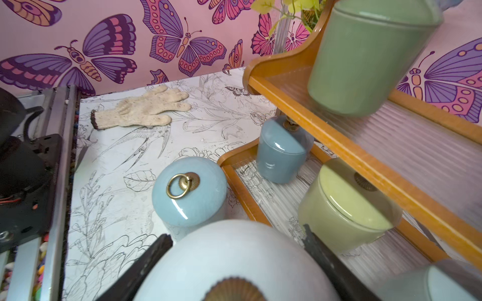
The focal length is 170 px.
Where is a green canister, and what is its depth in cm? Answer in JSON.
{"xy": [377, 34], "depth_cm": 12.2}
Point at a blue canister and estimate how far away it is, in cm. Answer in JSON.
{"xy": [285, 145], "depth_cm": 22.8}
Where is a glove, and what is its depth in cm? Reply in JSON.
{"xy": [136, 111], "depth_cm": 39.1}
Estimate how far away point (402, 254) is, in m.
0.23
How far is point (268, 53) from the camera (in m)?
0.75
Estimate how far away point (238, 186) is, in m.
0.28
